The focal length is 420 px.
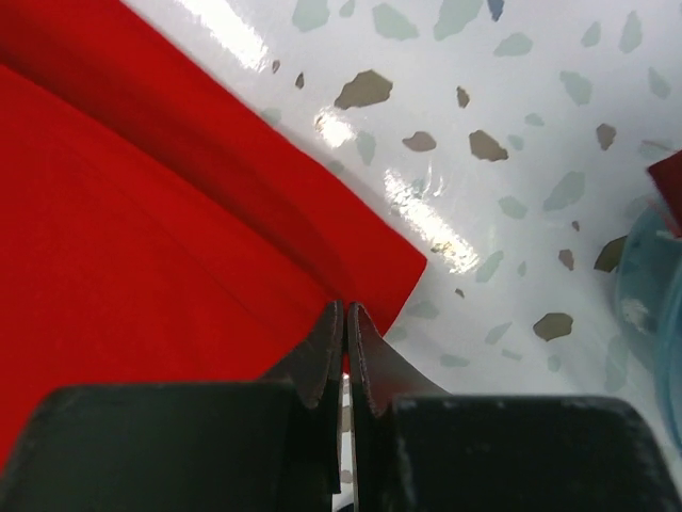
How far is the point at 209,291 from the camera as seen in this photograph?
0.656ft

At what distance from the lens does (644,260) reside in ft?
0.62

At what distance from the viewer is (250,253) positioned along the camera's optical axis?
193 millimetres

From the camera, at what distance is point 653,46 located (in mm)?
175

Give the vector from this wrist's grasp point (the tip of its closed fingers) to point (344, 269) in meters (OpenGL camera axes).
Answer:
(-0.001, 0.015, -0.040)

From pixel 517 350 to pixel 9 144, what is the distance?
253 mm

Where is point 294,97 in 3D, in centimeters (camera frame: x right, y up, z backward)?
(-2.3, 7.0, -17.8)

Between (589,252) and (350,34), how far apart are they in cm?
14.5

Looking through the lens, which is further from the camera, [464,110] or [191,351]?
[191,351]

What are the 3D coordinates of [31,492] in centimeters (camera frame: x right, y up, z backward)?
(-2.3, -1.6, -2.9)

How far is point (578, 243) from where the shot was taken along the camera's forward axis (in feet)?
0.63

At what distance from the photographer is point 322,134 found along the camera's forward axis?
18.2cm

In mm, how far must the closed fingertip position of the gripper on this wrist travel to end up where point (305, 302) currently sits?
51

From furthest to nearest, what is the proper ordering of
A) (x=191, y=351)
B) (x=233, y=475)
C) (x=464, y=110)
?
(x=191, y=351)
(x=464, y=110)
(x=233, y=475)

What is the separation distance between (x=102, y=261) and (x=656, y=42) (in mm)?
264

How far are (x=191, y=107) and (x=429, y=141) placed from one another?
0.336 ft

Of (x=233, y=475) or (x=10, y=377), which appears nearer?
(x=233, y=475)

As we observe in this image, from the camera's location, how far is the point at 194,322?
0.20m

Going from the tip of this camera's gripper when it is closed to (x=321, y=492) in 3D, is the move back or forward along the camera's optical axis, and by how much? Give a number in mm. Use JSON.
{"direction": "back", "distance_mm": 79}

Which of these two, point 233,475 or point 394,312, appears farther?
point 394,312

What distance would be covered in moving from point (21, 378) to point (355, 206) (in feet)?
0.62

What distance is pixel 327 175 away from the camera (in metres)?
0.18

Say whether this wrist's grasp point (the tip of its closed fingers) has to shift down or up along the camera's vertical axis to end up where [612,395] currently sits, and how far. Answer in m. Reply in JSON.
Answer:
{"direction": "down", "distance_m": 0.049}

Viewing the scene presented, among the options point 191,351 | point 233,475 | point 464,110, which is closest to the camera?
point 233,475

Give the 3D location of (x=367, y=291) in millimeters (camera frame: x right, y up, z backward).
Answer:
(8, -13, -191)

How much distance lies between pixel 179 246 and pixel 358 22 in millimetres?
126

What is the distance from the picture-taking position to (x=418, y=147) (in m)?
0.18
